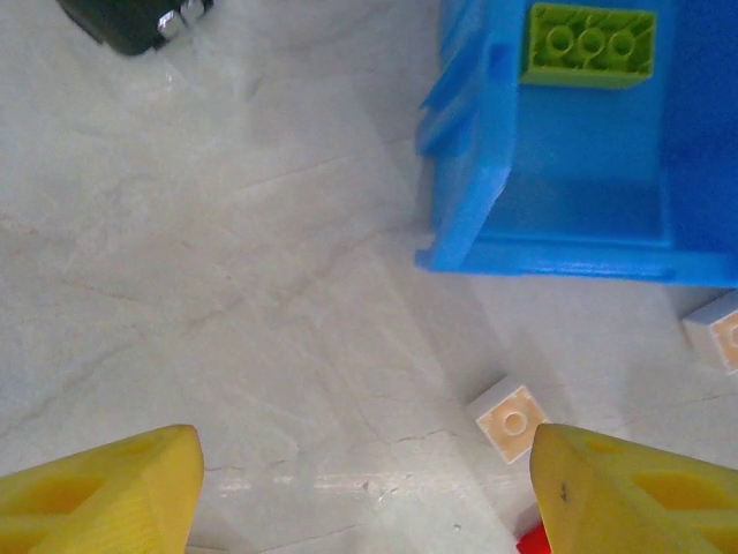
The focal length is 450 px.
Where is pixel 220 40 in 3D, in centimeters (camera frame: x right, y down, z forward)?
(-7.2, -12.2, 23.0)

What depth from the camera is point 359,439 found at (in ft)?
0.833

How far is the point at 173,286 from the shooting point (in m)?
0.238

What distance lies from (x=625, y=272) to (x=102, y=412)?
272 mm

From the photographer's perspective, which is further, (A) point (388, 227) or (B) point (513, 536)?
(B) point (513, 536)

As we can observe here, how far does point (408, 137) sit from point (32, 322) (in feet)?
0.722

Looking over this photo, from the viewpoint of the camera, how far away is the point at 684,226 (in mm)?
233

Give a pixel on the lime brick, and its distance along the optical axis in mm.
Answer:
[588, 44], 227 mm

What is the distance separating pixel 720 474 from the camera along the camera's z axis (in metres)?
0.068

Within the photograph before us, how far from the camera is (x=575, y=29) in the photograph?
0.228 meters

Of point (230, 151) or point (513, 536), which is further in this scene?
point (513, 536)

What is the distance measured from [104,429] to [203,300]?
0.290 ft

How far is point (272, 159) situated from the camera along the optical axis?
0.237 m

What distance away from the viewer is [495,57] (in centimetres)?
13.2

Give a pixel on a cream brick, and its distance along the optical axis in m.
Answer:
[510,421], 0.240 m

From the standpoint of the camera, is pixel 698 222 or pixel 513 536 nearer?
pixel 698 222

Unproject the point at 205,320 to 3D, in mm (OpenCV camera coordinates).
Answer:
(-83, 22, 241)

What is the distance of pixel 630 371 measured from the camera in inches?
10.41

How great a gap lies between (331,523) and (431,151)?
21.3cm
